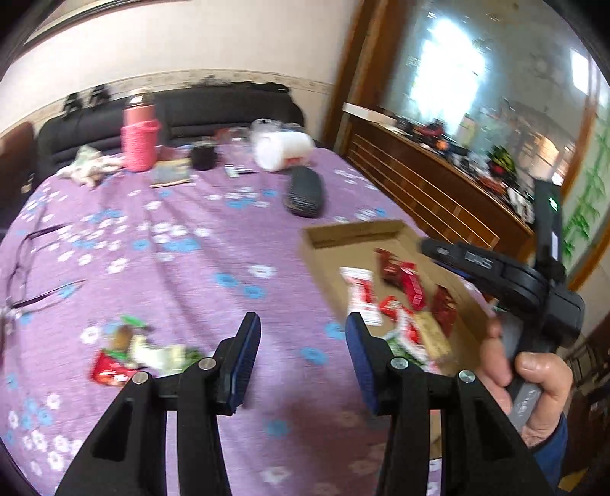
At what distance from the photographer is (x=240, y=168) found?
467 millimetres

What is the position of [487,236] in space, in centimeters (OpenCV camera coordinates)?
(71.9, -7.8, 70.5)

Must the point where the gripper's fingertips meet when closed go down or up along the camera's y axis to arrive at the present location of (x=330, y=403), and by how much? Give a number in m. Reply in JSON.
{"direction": "down", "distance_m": 0.097}

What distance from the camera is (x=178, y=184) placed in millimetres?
388

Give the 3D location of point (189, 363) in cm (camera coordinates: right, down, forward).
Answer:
(-9.6, 9.0, 16.7)

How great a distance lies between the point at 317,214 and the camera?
380 millimetres

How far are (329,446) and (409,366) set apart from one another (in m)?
0.145

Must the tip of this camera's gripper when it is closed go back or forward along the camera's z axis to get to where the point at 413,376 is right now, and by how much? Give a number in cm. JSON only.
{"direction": "back", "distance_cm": 6.5}

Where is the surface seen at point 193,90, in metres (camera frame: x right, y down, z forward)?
(-0.670, -1.011, 1.041)

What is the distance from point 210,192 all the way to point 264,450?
38.9 centimetres

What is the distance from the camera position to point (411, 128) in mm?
1068

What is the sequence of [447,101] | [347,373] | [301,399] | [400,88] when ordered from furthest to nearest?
1. [400,88]
2. [447,101]
3. [347,373]
4. [301,399]

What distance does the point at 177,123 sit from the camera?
1.046m

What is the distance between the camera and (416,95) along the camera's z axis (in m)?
0.983

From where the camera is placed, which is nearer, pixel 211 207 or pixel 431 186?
pixel 211 207

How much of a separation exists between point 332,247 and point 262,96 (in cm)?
136.5

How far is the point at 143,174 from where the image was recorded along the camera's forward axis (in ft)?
1.285

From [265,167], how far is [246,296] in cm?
33.1

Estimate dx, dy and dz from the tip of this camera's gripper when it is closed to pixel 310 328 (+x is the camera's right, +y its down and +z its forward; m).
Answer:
(0.008, 0.040, 0.106)

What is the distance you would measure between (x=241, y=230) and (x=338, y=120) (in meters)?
1.506

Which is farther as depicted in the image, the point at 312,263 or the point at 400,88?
the point at 400,88

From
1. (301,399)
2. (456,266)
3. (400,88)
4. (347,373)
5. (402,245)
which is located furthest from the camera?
(400,88)

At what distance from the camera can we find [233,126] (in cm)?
120.9

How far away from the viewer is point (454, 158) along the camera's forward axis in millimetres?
796

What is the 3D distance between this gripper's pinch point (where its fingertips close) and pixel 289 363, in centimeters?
9.8

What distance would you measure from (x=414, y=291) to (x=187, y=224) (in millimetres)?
325
